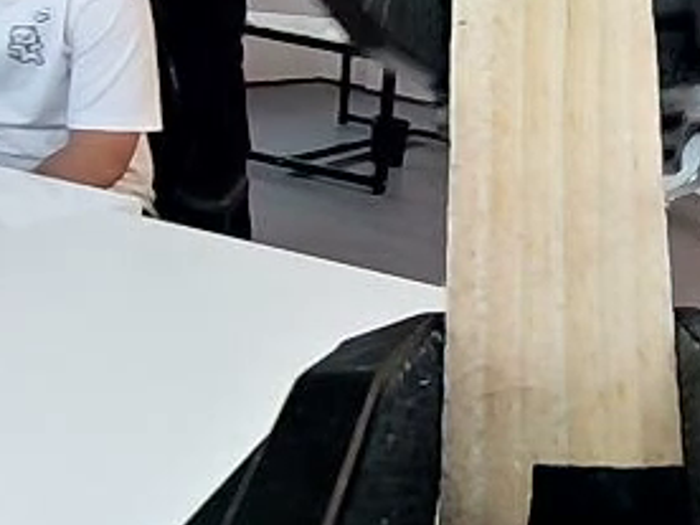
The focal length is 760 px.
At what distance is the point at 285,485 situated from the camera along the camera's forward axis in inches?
2.54

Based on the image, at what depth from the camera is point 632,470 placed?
79mm

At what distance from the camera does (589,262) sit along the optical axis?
0.09 meters

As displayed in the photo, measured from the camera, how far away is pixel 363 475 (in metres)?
0.07

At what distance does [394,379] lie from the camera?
7.5 centimetres

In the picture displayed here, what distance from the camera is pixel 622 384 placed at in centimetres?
8.2

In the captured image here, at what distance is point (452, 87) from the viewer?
10.4 centimetres

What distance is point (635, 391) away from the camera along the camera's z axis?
8.2 centimetres

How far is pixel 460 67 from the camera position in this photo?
4.10 inches
